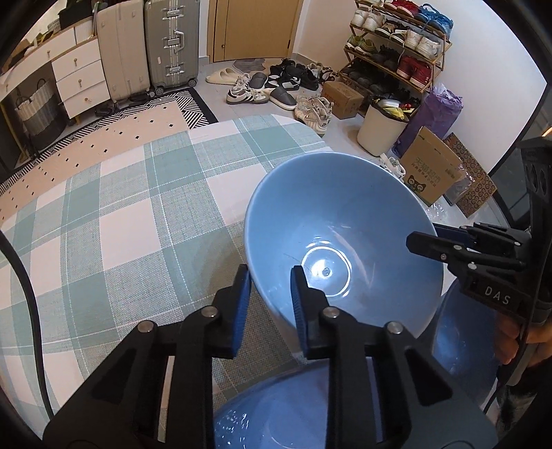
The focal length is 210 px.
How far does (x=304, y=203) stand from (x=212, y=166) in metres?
0.171

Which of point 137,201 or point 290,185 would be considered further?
point 137,201

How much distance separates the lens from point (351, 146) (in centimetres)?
135.4

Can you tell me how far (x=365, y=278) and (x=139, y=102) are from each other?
1940mm

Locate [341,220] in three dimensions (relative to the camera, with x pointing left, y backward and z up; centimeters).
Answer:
(-8.0, -23.4, -0.3)

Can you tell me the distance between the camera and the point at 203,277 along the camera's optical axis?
0.743 feet

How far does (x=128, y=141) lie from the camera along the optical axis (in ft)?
3.561

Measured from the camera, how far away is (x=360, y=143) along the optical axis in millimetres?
1366

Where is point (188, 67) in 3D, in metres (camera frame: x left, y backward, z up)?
(0.681, -1.324, 1.239)

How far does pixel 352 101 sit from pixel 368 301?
5.428 ft

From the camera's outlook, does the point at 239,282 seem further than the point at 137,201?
No

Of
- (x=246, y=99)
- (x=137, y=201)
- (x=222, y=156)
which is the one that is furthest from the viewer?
(x=246, y=99)

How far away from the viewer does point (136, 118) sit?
1.208 meters

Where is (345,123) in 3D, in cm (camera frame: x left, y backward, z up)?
(-59.0, -151.0, 75.8)

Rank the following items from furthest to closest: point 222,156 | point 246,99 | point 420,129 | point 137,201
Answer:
point 246,99
point 420,129
point 222,156
point 137,201

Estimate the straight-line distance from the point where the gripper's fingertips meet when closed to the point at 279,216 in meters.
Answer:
0.075

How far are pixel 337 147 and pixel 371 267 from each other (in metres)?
1.264

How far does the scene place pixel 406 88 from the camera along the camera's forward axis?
50.14 inches

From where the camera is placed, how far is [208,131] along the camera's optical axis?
0.356 metres

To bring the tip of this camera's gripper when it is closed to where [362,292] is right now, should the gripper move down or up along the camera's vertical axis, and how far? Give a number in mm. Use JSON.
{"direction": "down", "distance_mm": 46}

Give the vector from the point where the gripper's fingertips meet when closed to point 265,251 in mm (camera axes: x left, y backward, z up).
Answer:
(5, -42, 7)

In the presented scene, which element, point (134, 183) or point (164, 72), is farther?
point (164, 72)

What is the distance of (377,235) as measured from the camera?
0.223 meters

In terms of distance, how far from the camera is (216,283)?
22.6cm

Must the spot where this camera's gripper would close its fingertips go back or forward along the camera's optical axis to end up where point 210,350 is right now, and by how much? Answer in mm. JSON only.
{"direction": "back", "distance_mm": 63}

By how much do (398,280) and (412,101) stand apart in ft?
5.565

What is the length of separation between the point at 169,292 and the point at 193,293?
0.028 metres
